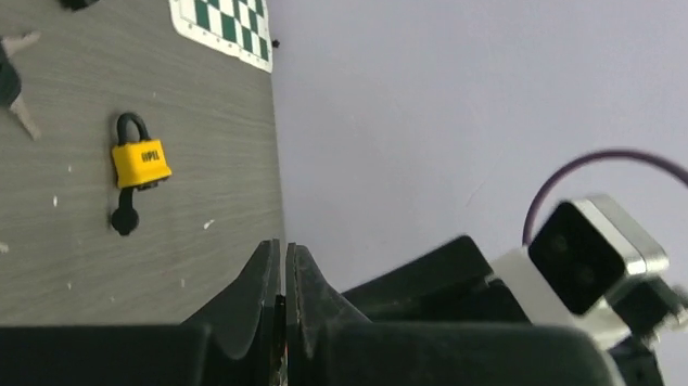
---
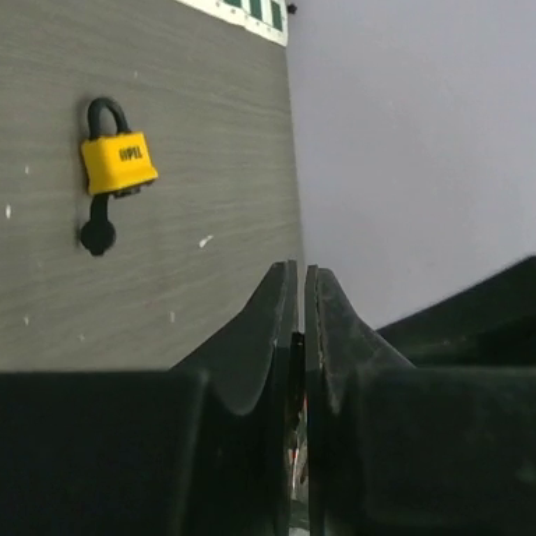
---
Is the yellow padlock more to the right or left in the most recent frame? Left.
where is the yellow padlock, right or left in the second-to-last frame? Left.
